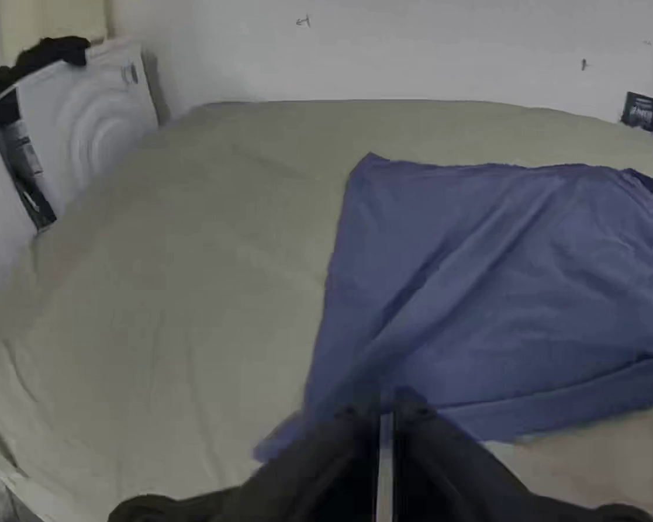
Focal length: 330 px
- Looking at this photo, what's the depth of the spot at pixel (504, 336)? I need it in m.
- The depth is 0.283 m.
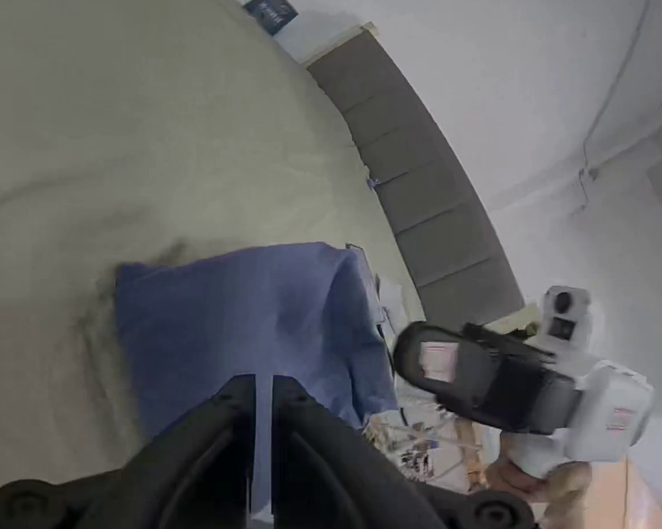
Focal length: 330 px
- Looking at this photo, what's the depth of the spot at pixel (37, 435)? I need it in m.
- The depth is 0.098 m.
